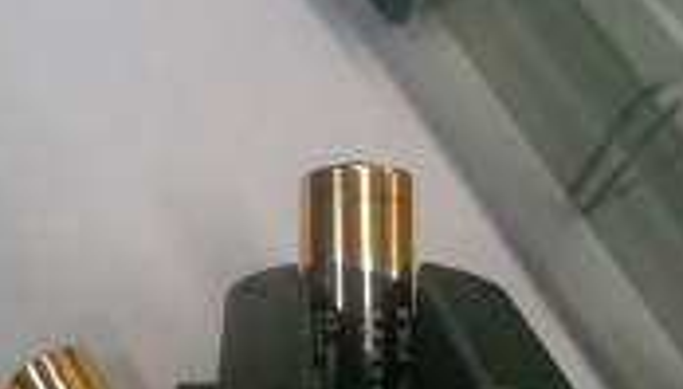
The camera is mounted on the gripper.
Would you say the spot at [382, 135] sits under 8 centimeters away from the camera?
No
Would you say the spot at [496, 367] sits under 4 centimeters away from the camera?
No
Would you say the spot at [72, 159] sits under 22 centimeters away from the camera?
Yes
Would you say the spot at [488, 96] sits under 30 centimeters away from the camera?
Yes
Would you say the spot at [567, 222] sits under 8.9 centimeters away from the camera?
No
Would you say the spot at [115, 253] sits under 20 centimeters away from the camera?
Yes
